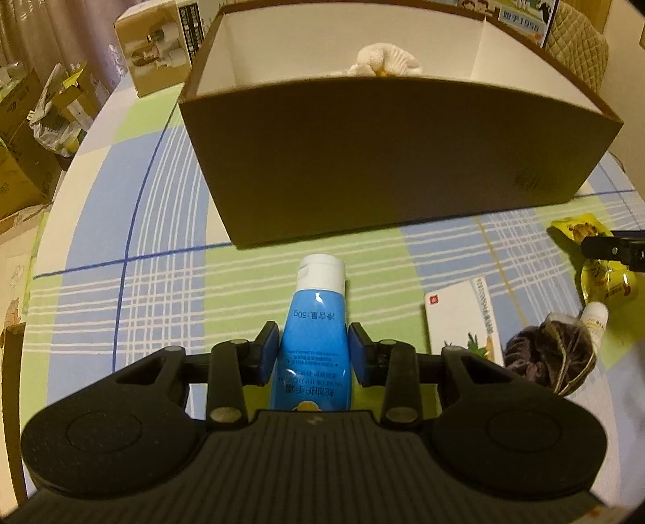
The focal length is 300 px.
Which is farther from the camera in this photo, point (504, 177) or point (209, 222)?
point (209, 222)

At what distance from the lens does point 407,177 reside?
17.5 cm

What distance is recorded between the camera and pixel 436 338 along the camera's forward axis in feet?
0.506

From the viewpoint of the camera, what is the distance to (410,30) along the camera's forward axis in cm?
28.5

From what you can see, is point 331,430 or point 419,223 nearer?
point 331,430

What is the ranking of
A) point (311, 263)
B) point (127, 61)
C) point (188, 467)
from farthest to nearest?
1. point (127, 61)
2. point (311, 263)
3. point (188, 467)

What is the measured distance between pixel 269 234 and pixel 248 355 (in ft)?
0.368

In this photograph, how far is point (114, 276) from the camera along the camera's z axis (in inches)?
7.94

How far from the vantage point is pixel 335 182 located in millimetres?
170

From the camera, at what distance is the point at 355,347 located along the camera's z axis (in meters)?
0.127

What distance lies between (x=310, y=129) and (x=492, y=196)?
0.530ft

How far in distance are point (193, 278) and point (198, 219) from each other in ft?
0.174

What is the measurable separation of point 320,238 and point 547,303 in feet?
0.621

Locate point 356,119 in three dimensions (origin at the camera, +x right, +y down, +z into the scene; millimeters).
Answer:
(19, -66, 134)

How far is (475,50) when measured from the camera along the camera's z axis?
308 mm

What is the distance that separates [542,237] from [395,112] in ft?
0.633

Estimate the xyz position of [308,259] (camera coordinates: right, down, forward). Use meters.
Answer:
(-0.004, 0.001, 0.167)

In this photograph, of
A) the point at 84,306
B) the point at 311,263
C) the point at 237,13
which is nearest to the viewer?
the point at 311,263

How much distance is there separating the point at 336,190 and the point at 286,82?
7.8 cm

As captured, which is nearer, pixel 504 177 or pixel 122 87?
pixel 504 177

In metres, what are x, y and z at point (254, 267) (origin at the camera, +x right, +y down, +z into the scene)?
(-0.043, 0.007, 0.206)

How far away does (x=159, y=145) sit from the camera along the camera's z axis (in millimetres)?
279

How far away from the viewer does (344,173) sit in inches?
6.49
